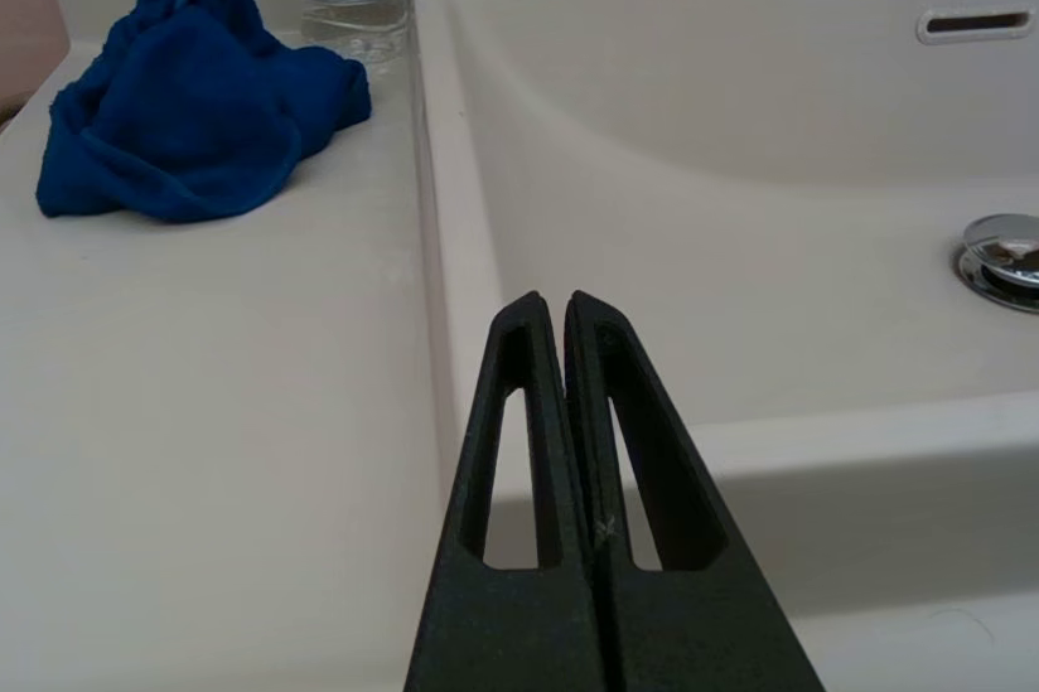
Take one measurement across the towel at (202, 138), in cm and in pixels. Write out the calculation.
Physical size ≈ 9.3 cm
Edge pixels: (103, 49), (270, 198)
Size in pixels = √((270 - 103)² + (198 - 49)²) = 224 px
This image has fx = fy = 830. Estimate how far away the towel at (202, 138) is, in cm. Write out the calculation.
Depth = focal length × physical size / size in pixels = 830 × 9.3 / 224 = 34.5 cm
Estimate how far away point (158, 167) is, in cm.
35.4
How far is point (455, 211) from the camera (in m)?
0.24
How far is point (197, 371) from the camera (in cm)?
27.7
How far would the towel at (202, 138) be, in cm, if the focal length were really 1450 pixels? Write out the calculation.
Depth = focal length × physical size / size in pixels = 1450 × 9.3 / 224 = 60.2 cm
